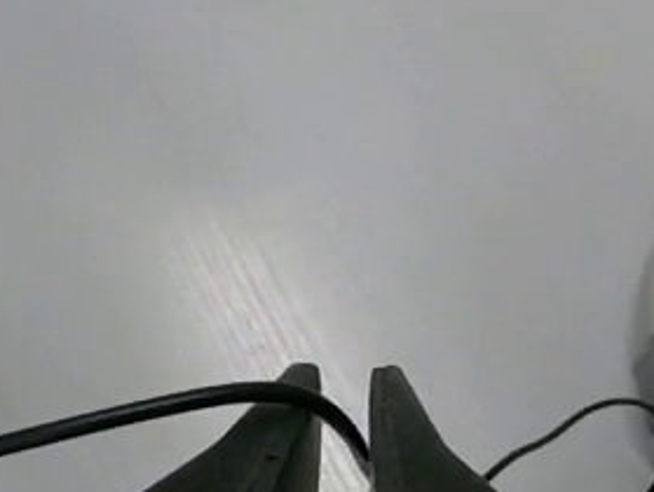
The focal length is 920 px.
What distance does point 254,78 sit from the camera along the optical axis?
0.476 meters

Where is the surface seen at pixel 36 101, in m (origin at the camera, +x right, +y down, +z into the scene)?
(-0.148, -0.073, 0.479)

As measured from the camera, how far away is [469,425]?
0.393 m

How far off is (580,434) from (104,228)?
0.786ft

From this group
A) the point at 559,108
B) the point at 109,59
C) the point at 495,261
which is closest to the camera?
the point at 495,261

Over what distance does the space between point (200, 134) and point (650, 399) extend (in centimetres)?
24.8

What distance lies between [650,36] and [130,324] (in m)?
0.299

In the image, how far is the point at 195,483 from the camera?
0.094 metres

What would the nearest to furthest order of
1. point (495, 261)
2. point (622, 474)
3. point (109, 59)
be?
point (622, 474) → point (495, 261) → point (109, 59)

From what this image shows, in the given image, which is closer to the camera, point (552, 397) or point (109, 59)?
point (552, 397)

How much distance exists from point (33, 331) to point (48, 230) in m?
0.051

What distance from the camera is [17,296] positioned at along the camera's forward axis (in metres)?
0.435

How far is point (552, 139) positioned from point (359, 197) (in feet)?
0.326

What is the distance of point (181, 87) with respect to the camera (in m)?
0.477

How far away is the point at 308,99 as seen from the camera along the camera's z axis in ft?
1.538

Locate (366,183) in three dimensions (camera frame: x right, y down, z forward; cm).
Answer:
(2.0, -3.0, 44.6)

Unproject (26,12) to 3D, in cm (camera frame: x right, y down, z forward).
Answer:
(-16.0, -12.5, 50.4)

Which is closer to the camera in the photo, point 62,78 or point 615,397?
point 615,397

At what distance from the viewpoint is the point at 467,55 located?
47.4 centimetres

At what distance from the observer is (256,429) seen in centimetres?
11.1

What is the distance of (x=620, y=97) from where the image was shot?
457 millimetres

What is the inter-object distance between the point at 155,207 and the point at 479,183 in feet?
0.512
